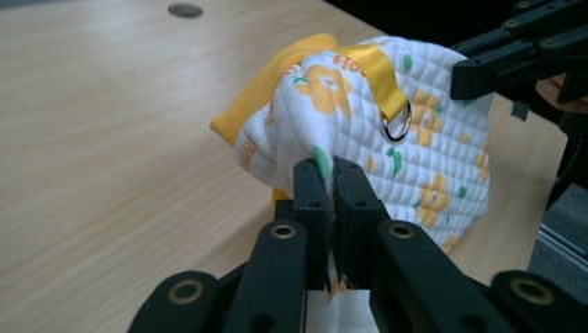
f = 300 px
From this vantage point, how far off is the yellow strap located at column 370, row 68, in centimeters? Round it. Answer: I'd say 15 centimeters.
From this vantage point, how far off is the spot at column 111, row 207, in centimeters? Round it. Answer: I'd say 22 centimeters.
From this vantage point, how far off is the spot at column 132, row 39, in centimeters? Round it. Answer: I'd say 37 centimeters.
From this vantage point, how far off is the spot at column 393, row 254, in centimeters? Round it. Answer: I'd say 6 centimeters.
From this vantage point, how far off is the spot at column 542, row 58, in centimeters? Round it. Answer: I'd say 16 centimeters.
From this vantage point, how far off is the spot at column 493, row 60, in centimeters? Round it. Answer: I'd say 16 centimeters.
